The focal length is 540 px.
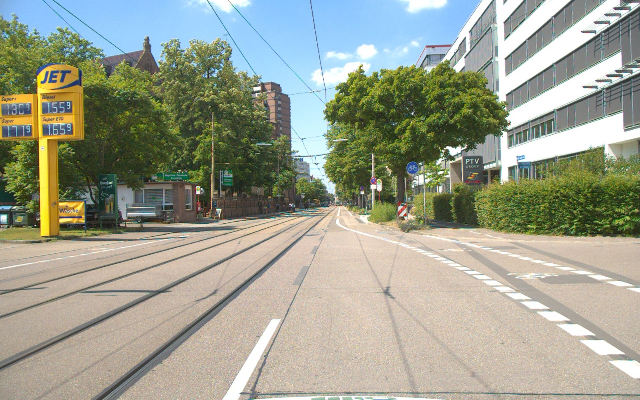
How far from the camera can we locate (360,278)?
35.4ft

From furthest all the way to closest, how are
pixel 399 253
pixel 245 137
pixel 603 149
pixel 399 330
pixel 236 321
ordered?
pixel 245 137 > pixel 603 149 > pixel 399 253 > pixel 236 321 > pixel 399 330

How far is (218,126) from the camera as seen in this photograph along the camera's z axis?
67.5m

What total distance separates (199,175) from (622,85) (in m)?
45.3

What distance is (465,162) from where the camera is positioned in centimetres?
5474

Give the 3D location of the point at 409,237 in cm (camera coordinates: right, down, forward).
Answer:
(348, 160, 2216)

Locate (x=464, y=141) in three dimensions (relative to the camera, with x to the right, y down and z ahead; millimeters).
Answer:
(7120, -2681, 27515)

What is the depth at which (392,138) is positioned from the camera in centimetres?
2929

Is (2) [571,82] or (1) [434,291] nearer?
(1) [434,291]

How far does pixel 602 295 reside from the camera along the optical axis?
8.11m

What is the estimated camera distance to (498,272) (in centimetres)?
1092

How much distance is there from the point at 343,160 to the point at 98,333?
200 ft

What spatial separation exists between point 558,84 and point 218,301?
113ft

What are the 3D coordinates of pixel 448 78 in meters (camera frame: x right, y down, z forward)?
(6.95, -6.34, 30.24)

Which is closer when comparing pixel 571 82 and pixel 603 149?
pixel 603 149

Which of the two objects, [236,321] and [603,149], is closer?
[236,321]

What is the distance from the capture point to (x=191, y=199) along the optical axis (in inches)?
2030

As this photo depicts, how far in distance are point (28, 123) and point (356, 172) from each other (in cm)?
4341

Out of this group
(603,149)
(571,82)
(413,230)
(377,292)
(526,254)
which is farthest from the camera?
(571,82)

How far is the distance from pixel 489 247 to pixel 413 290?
8107 millimetres

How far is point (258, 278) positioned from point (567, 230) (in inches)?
510

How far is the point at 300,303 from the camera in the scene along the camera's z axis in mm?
8178

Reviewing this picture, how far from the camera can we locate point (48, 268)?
48.2 ft
